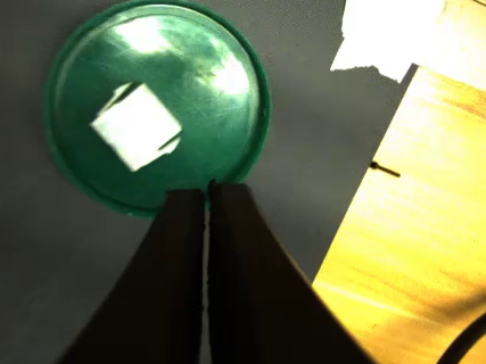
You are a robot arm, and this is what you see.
Question: Turning the image 90 degrees counterclockwise, in which half would the terminal land, top or bottom?
Answer: bottom

Question: If the robot visits the terminal first and then the lid, which way does it travel between them, right or left?
Answer: right

